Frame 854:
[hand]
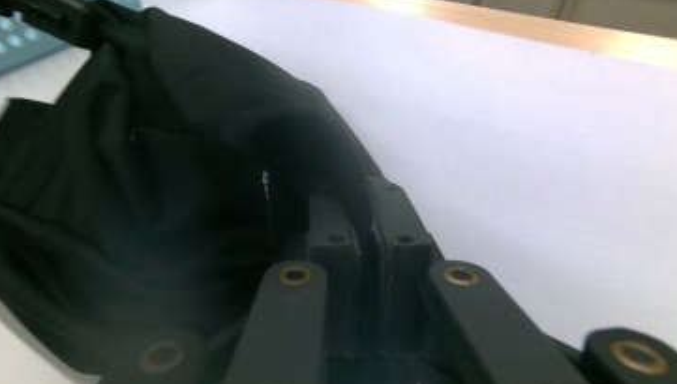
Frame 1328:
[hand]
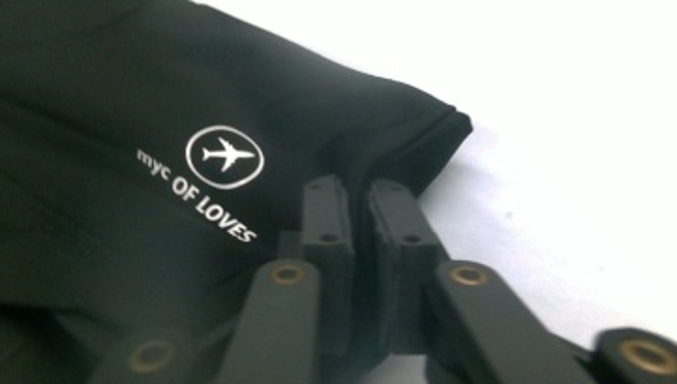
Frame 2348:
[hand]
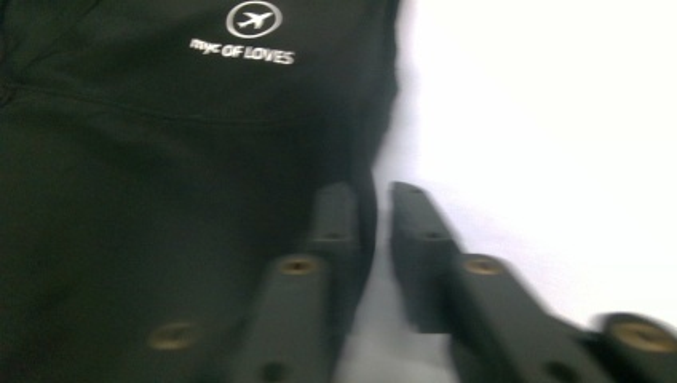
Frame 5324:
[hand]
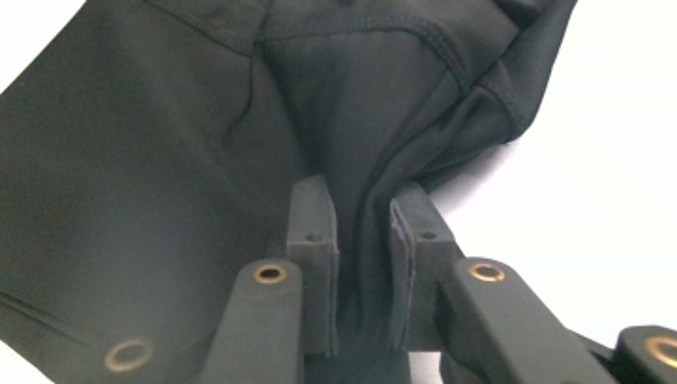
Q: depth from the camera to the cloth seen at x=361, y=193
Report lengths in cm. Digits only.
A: 9.9
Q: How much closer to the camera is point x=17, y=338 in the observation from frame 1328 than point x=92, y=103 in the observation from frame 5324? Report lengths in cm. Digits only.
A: 6.6
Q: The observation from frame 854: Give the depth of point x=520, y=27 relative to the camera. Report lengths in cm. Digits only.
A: 41.5
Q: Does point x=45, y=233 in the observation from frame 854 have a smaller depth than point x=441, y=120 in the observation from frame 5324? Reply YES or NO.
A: NO
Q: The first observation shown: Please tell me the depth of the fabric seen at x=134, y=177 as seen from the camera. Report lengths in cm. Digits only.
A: 18.3
